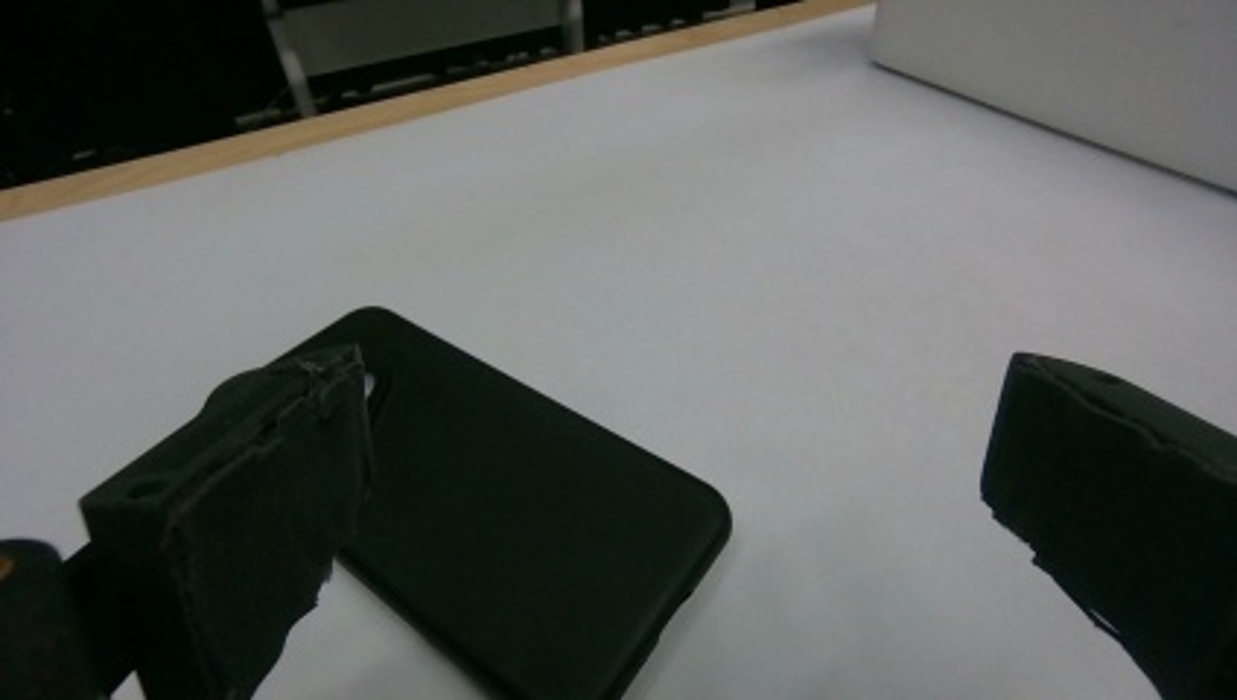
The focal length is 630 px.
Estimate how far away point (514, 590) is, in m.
0.16
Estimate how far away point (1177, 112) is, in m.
0.31
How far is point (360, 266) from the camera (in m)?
0.28
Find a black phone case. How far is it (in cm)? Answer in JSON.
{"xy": [538, 543], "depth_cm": 16.6}
